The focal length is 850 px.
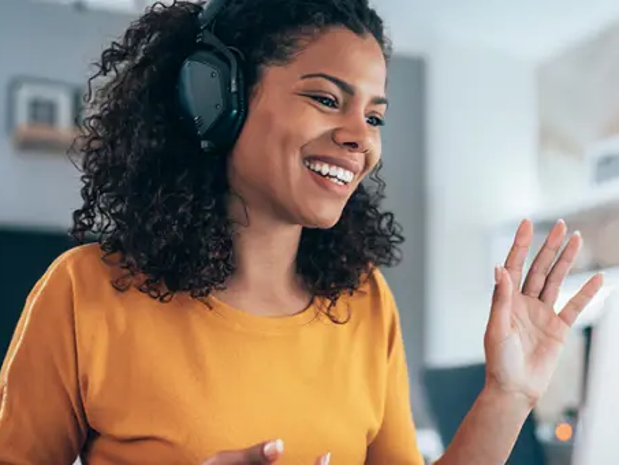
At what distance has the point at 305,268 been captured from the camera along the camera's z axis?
1037mm

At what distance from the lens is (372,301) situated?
1063 mm

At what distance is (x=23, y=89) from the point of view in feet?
11.5

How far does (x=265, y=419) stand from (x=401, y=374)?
23 centimetres

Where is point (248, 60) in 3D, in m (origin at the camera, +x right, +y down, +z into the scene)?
(-0.07, -0.19, 0.92)

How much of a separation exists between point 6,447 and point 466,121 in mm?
3544

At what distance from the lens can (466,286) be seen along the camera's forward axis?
4087mm

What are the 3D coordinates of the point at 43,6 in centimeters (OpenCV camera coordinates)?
(-114, -97, 365)

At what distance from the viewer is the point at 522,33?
402 centimetres

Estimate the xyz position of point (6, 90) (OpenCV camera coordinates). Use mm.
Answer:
(-1260, -587, 3534)

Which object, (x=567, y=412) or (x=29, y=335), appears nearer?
(x=29, y=335)

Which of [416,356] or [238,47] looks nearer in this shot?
[238,47]

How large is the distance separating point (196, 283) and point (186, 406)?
13 centimetres

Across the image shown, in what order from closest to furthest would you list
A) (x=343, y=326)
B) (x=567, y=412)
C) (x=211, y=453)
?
(x=211, y=453) < (x=343, y=326) < (x=567, y=412)

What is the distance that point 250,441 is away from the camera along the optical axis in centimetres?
87

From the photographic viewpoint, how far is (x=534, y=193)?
4.12m

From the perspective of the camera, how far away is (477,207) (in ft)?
13.4

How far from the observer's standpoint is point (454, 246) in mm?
4059

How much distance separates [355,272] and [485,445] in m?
0.26

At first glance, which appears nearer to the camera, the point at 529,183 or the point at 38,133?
the point at 38,133

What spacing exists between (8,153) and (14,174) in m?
0.09

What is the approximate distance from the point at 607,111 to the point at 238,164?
3109mm

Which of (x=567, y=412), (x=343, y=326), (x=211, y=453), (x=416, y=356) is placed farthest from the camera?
(x=416, y=356)
